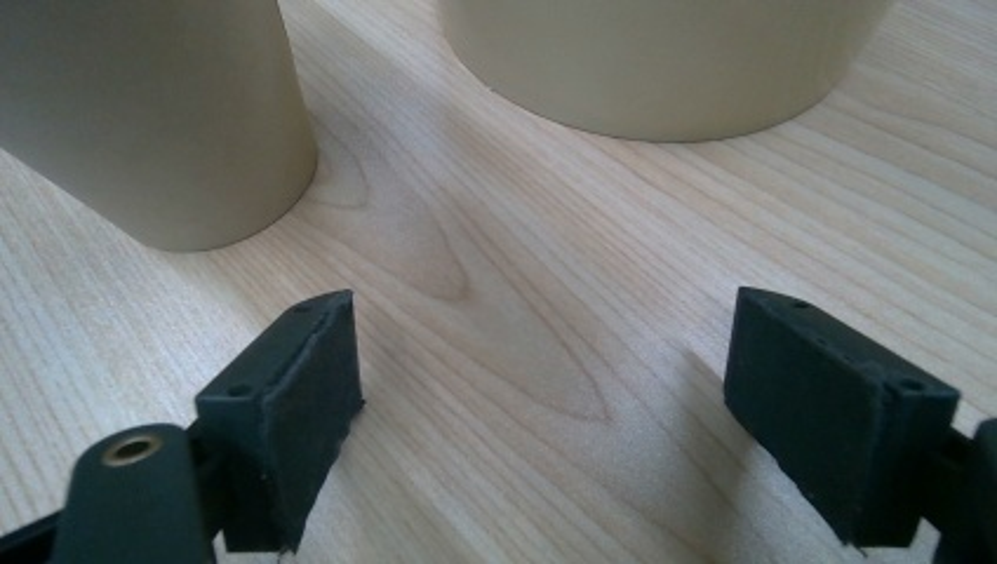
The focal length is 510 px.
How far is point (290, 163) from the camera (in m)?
0.120
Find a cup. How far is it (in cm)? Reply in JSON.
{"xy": [638, 69], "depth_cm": 12.1}
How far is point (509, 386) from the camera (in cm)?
10.4
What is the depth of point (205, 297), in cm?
11.5
